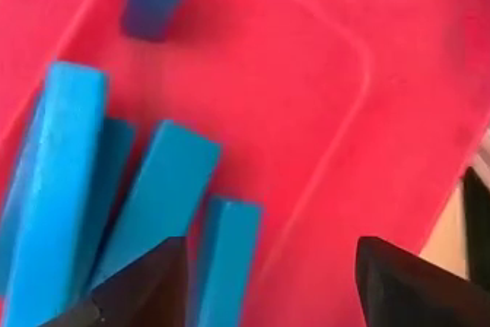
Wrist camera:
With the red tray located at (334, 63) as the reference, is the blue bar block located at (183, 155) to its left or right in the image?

Left

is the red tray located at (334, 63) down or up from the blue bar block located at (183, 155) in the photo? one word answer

Up

